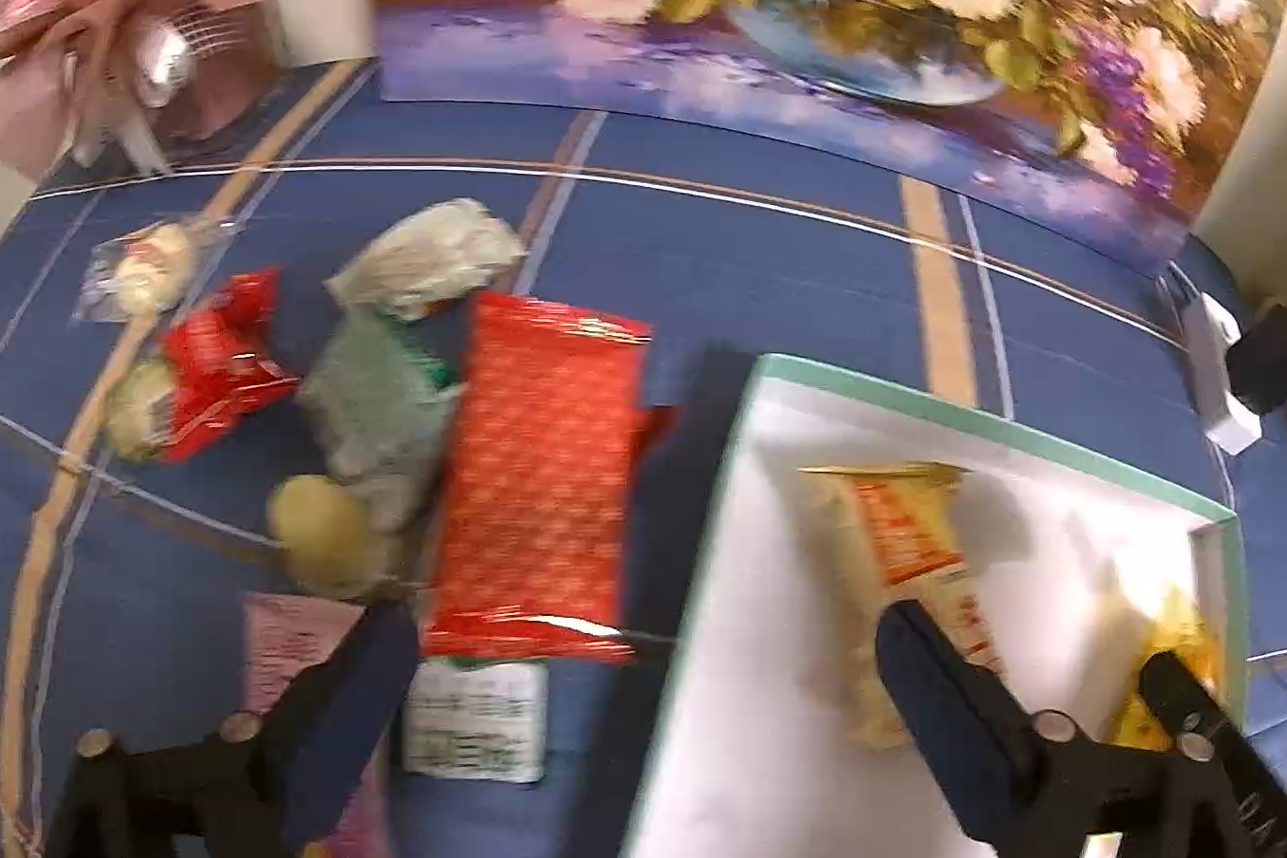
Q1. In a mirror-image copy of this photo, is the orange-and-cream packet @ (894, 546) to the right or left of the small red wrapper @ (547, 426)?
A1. Left.

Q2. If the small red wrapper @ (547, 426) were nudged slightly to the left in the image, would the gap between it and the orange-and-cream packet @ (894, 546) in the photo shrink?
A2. No.

